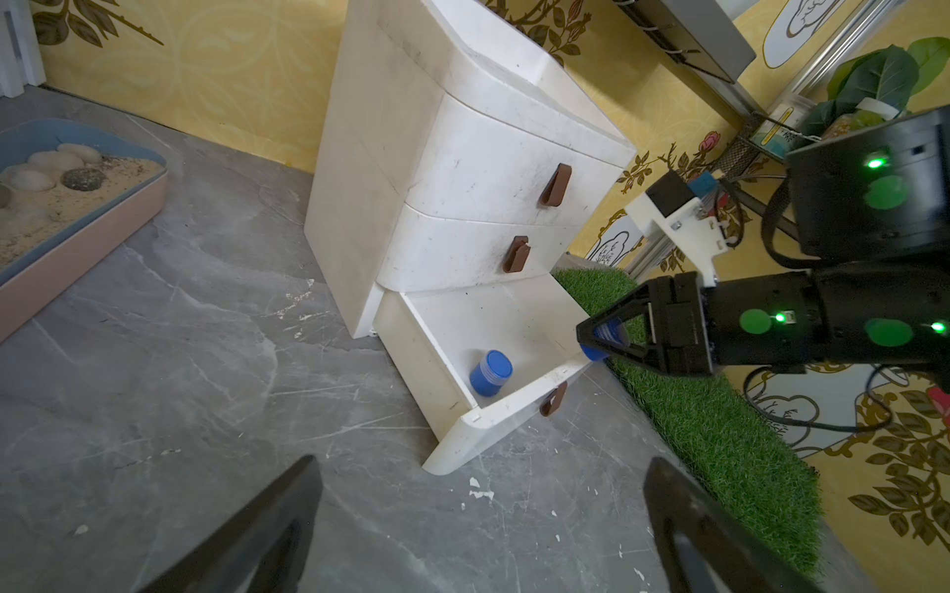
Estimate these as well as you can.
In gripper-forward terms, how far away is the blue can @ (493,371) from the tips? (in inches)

7.8 in

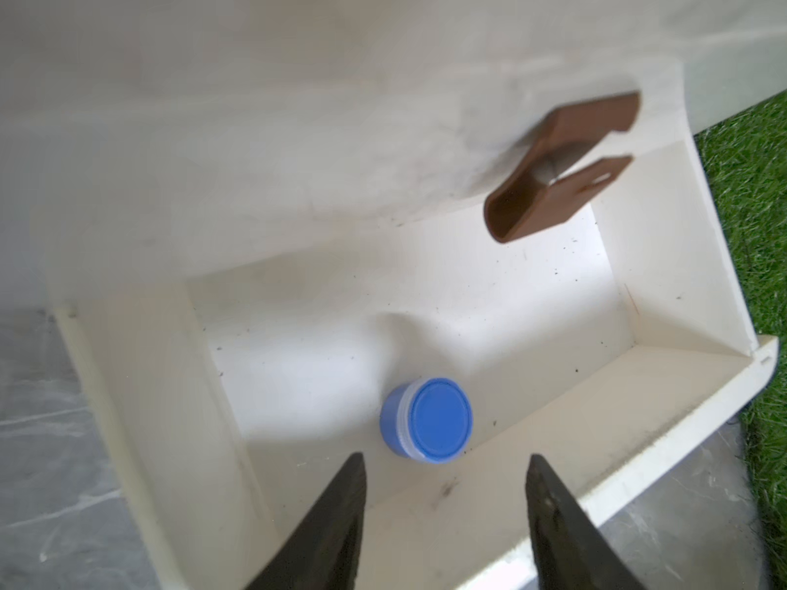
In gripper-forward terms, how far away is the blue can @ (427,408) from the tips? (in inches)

1.7 in

